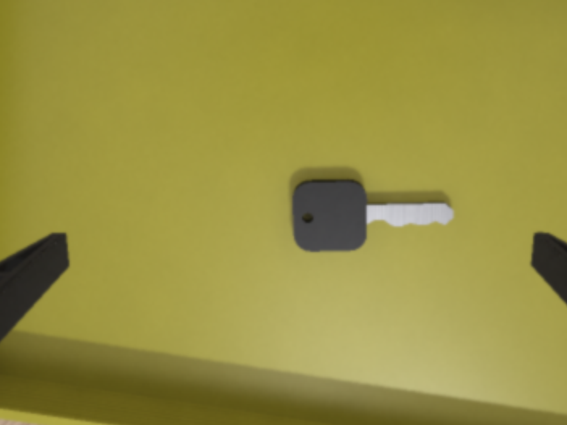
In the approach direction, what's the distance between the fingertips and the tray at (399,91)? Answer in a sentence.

I'd say 0.071 m.

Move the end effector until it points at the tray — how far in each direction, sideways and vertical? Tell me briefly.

Just 0.034 m right and 0.028 m up.

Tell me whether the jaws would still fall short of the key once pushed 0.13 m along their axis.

No.

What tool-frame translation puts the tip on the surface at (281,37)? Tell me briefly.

Approximately 0.006 m left, 0.046 m up and 0.071 m forward.

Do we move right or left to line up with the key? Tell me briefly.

Right, that's it.

